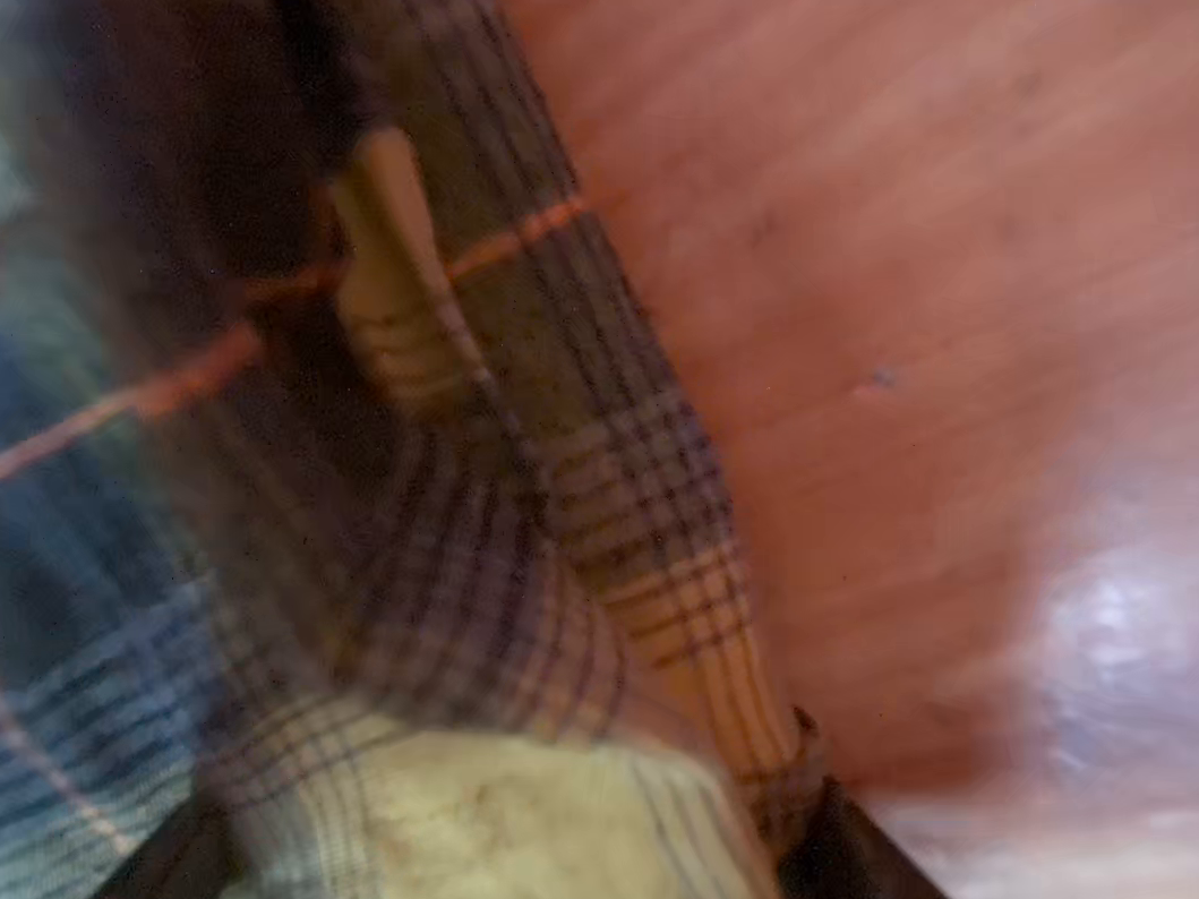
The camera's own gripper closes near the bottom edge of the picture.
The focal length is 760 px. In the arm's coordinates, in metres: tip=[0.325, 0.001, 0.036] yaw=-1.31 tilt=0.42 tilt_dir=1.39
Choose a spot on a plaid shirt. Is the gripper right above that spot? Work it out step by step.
Plaid shirt: pixel (100, 438)
Spot straight below the gripper: (519, 854)
Error right in the image ≈ -0.047 m
Error up in the image ≈ 0.048 m
Image right, in the arm's axes = (cos(yaw), sin(yaw)) = (cos(-1.31), sin(-1.31)) = (0.258, -0.966)
Image up, in the arm's axes = (-sin(yaw), cos(yaw)) = (0.966, 0.258)
Move = error right · image right + error up · image up = -0.047 · (0.258, -0.966) + 0.048 · (0.966, 0.258) = (0.034, 0.058) m
Goal = tip + move = (0.325, 0.001) + (0.034, 0.058) = (0.359, 0.059) m
Length of the move = √(0.034² + 0.058²) = 0.067 m
Lined up (within 0.02 m)? 0.067 ≥ 0.02, so no
